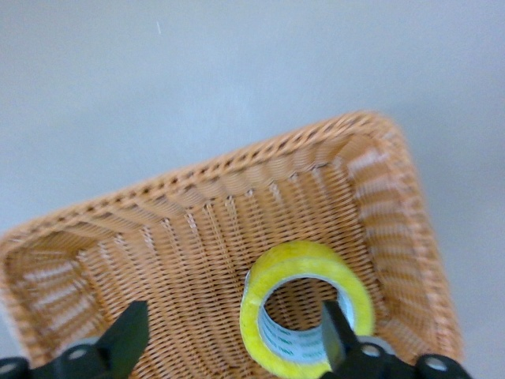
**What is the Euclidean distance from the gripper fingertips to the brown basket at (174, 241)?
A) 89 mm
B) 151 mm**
B

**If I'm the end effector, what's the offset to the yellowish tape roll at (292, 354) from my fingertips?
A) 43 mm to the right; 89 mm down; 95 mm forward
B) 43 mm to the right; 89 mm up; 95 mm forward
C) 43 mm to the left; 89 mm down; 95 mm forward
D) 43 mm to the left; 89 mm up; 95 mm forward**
A

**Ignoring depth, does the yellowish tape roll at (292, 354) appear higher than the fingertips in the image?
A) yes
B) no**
B

